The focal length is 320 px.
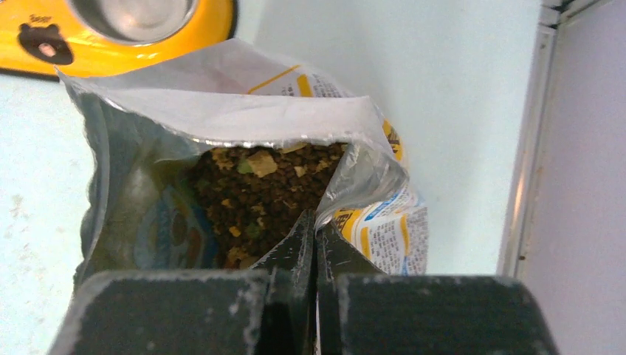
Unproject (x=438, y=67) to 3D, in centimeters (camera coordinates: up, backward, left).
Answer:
(15.3, -43.9, -17.1)

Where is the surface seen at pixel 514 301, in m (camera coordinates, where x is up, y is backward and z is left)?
(-0.013, -0.032, -0.020)

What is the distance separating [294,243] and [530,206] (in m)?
0.507

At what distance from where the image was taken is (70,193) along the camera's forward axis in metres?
0.365

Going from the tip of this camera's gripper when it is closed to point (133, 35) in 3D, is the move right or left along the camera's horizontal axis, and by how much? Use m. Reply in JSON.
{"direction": "left", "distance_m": 0.211}

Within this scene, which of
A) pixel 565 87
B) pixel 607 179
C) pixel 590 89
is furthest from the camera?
pixel 565 87

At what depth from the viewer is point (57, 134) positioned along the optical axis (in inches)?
14.42

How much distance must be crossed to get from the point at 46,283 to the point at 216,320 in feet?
1.485

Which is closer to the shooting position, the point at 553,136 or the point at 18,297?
the point at 18,297

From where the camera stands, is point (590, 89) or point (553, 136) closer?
point (590, 89)

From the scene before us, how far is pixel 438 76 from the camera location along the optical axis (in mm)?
438

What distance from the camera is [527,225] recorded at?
0.481 meters

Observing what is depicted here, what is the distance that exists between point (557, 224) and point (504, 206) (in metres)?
0.082

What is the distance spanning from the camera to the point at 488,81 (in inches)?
17.69

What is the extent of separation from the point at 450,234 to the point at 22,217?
0.522 meters

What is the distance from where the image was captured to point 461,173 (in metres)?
0.436

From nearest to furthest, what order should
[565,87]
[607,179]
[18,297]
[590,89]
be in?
[18,297], [607,179], [590,89], [565,87]

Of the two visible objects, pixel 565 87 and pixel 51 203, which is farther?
pixel 565 87

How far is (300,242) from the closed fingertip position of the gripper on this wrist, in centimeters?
4.8

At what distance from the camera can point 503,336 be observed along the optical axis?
30mm

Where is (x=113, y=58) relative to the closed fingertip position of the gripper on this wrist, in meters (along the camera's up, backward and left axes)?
(0.149, -0.195, 0.221)

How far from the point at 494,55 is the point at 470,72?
4.8 centimetres

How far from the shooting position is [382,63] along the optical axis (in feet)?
1.403

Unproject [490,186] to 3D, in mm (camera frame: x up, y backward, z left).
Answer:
(-12, -442, -244)

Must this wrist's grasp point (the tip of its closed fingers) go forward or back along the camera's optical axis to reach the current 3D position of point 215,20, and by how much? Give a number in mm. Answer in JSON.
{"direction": "forward", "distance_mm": 223}

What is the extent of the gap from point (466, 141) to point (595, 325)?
0.264 metres

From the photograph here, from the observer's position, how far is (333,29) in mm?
420
